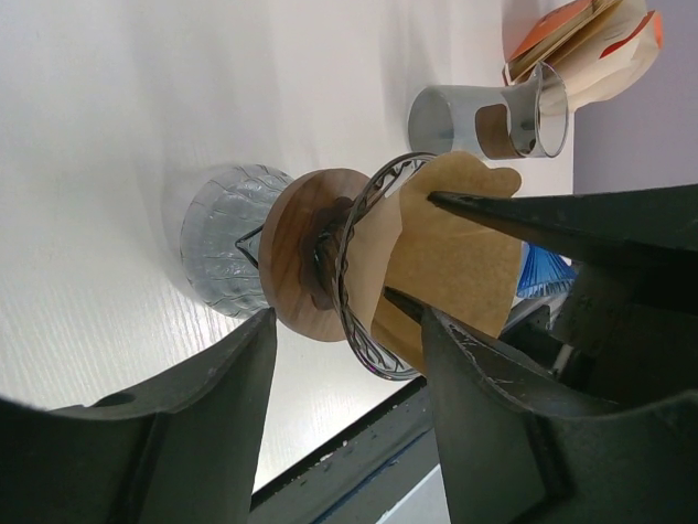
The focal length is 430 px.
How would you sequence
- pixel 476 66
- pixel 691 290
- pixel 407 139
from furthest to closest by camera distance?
pixel 476 66, pixel 407 139, pixel 691 290

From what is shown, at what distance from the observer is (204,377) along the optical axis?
0.278 ft

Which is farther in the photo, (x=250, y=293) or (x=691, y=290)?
(x=250, y=293)

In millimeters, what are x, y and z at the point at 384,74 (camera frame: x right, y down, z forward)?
(33, -177, 399)

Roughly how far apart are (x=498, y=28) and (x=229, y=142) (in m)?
0.417

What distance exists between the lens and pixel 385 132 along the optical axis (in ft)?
1.342

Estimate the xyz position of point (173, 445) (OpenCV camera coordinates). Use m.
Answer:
(-0.026, 0.027, 0.064)

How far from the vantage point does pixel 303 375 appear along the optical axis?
372 mm

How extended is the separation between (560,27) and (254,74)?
16.54 inches

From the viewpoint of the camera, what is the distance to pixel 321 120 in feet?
1.162

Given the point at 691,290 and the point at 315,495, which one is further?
the point at 315,495

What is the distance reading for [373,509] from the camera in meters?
0.454

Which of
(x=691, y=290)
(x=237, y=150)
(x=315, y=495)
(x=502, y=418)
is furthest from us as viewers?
(x=315, y=495)

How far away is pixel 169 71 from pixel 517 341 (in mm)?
581

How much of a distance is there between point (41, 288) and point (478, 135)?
1.157 feet

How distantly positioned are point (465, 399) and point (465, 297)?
0.452ft

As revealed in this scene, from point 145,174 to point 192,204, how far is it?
0.114 ft

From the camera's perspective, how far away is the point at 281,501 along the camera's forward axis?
36.8 centimetres

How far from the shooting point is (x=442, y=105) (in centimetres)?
41.5

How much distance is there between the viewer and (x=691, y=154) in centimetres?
69.2

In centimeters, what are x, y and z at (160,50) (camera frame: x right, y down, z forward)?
(-11.7, -13.1, 26.1)

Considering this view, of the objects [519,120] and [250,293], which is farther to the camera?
[519,120]

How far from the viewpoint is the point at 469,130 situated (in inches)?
15.51
